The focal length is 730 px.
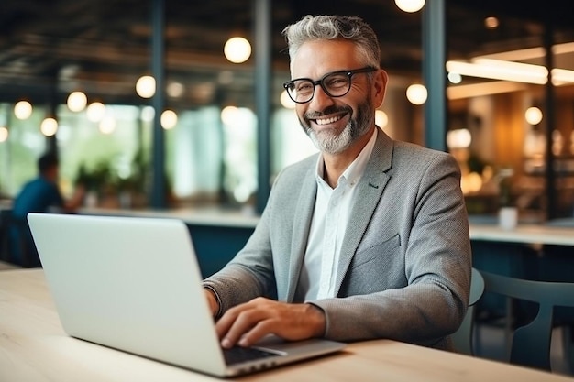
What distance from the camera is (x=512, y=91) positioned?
636 centimetres

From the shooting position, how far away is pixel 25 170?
336 inches

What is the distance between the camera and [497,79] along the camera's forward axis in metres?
6.61

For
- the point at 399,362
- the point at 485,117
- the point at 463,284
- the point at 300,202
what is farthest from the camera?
the point at 485,117

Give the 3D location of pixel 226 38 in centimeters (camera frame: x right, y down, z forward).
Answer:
(-77, -192, 916)

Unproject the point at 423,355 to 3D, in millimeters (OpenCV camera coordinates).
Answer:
(236, 287, 1266)

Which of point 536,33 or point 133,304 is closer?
point 133,304

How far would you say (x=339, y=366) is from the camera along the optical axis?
1.20 metres

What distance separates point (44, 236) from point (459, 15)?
437 centimetres

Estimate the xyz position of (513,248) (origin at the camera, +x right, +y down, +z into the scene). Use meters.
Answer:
(1.25, 0.32, 4.02)

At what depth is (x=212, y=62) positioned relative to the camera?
1045 cm

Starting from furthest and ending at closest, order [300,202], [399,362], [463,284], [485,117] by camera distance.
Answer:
[485,117]
[300,202]
[463,284]
[399,362]

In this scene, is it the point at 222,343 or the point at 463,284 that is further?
the point at 463,284

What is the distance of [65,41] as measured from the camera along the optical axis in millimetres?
8812

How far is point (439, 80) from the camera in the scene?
14.4 feet

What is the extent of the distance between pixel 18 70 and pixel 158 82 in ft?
9.26

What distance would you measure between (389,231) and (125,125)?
7887 millimetres

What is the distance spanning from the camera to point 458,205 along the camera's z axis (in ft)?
5.53

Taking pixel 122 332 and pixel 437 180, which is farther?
pixel 437 180

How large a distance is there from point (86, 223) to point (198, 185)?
868 cm

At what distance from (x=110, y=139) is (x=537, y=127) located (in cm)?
555

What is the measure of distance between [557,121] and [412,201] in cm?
402

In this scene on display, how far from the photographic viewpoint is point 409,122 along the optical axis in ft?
30.2
